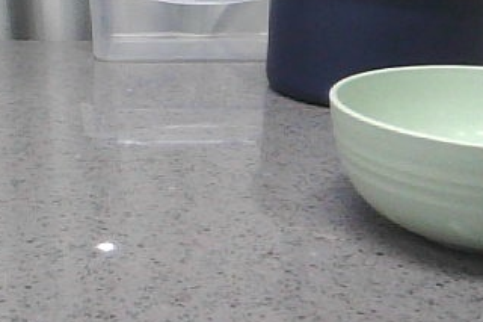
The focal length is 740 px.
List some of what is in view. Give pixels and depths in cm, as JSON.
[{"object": "clear plastic food container", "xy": [190, 9], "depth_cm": 81.5}, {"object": "blue saucepan with handle", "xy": [366, 2], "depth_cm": 47.3}]
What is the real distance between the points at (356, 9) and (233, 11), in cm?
30.8
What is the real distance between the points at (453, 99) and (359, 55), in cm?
12.3
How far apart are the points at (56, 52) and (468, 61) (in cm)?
42.6
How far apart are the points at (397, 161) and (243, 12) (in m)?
0.527
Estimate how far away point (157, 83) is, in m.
0.653
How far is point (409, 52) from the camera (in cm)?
47.9
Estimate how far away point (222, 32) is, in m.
0.781
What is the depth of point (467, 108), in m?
0.372
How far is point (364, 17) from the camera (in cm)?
47.7
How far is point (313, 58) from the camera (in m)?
0.503
